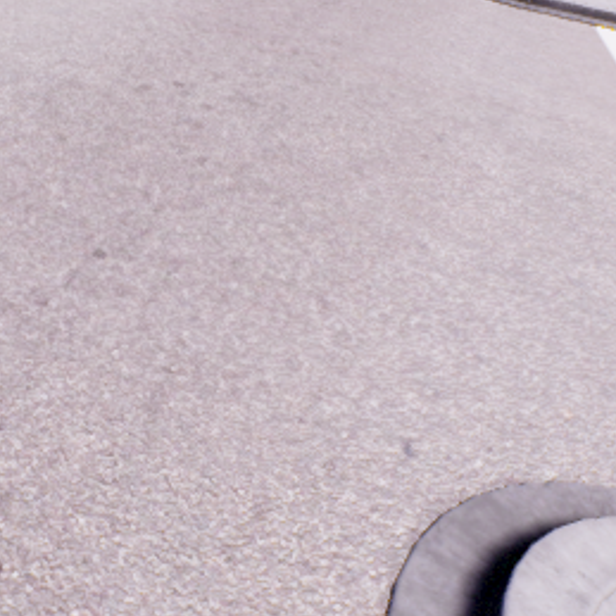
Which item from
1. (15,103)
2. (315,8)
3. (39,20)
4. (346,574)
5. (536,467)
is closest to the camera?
(346,574)

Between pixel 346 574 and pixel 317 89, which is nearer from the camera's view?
pixel 346 574

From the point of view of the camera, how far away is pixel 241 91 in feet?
28.9

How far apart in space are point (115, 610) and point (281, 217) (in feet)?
12.7

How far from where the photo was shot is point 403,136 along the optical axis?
8759 millimetres

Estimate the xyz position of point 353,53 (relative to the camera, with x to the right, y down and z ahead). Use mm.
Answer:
(594, -3770, 11236)

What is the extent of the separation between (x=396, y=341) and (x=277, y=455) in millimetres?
1516

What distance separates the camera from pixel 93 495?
363 cm

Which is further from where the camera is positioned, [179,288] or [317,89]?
[317,89]

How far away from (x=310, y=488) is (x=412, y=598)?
0.72m

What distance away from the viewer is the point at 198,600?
3.37 metres

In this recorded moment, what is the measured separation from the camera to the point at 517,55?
13.2 meters

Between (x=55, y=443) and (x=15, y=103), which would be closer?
(x=55, y=443)

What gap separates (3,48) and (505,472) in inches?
278

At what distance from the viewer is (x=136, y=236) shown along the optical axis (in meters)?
5.63

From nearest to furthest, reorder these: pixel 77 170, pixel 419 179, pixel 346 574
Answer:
pixel 346 574, pixel 77 170, pixel 419 179

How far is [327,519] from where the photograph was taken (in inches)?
156

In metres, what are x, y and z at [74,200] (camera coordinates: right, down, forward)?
(-1.88, -0.86, 5.82)

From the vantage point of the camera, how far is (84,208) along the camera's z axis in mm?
5768

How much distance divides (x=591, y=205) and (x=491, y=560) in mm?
5253

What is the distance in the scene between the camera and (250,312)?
5.21 meters

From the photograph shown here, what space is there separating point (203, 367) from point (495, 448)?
5.73 feet

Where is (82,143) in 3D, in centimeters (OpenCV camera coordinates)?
(-210, -152, 669)
